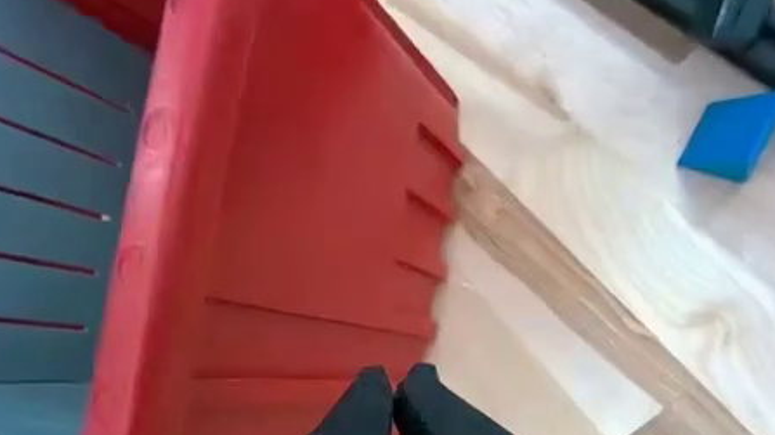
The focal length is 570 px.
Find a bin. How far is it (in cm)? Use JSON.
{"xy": [23, 116], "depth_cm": 25.1}
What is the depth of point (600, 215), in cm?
27.1
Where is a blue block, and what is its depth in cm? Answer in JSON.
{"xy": [739, 120], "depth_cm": 23.1}
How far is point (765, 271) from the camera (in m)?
0.233
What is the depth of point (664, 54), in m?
0.266
